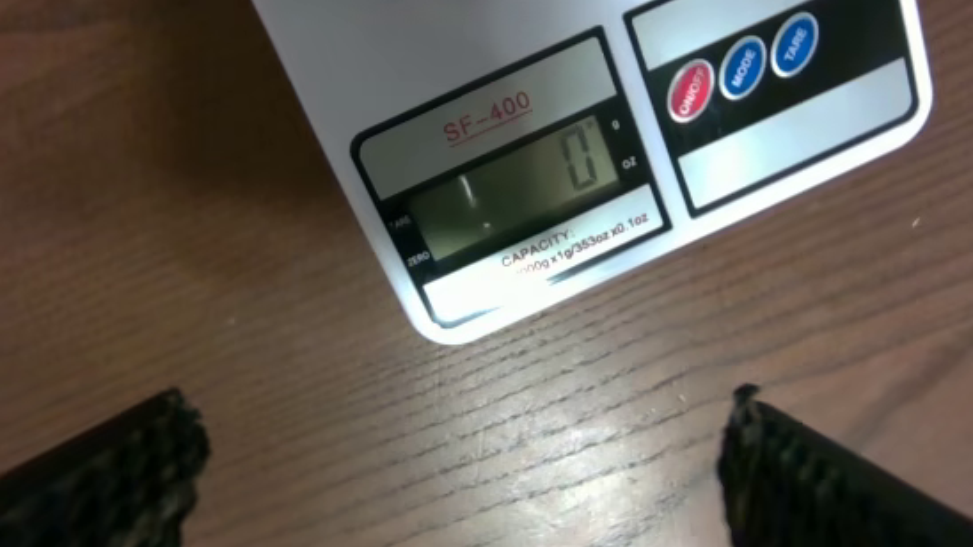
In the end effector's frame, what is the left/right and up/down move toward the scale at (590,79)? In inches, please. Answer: 1.2in right, 1.7in up
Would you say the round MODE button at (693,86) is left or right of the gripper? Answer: right
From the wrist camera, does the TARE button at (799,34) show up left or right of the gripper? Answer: right
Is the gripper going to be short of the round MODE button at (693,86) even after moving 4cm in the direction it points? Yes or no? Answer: yes
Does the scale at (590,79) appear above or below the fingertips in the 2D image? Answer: above
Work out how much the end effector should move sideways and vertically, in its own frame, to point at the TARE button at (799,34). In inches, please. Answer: 3.3in right, 2.1in up
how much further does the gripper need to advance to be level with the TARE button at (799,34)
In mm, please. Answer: around 80mm
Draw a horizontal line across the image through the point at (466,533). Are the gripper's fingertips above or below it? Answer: above
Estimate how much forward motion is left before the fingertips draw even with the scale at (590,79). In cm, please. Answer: around 7.3cm
